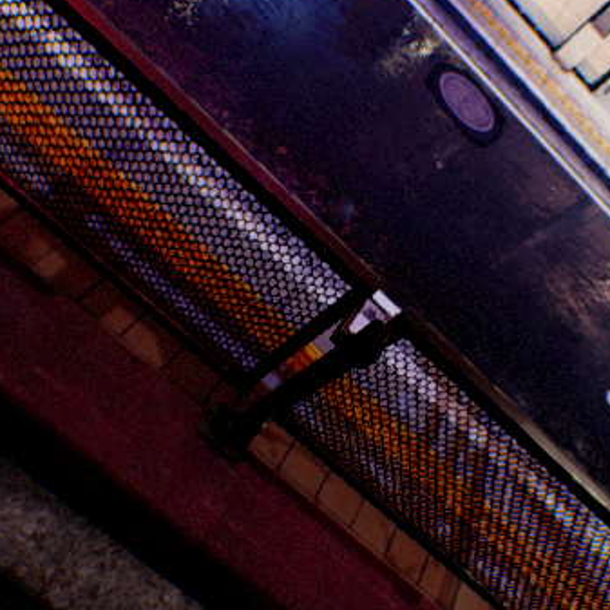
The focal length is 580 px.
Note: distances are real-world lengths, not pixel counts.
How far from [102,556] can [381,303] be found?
3.28 metres

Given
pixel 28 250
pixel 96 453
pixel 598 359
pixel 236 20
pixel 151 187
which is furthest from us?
pixel 598 359

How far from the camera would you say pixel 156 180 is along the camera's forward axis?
4648mm

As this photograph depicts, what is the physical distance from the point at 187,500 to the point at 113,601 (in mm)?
856

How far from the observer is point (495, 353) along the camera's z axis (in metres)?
6.12

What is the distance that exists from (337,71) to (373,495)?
540cm

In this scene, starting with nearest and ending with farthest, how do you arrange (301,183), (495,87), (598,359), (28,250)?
1. (28,250)
2. (301,183)
3. (598,359)
4. (495,87)

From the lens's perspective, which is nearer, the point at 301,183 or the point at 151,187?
the point at 151,187

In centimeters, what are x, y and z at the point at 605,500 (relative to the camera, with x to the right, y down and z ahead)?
(121, 79, 222)

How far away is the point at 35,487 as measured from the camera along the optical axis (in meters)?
3.17

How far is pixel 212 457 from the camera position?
9.39 ft

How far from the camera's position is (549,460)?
219cm

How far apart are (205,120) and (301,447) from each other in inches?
111

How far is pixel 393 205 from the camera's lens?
6.33 metres

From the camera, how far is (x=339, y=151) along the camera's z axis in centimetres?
625

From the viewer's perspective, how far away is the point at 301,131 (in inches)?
239

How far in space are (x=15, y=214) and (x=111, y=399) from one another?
1.88m

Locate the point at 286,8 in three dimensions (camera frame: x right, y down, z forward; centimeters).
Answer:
(-18, -354, 689)

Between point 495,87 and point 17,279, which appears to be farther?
point 495,87

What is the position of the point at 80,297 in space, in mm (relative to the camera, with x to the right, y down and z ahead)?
(-1428, -53, 3964)

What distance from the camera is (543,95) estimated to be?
9253 mm

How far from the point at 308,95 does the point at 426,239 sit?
2.07 m

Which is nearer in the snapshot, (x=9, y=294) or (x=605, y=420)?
(x=9, y=294)
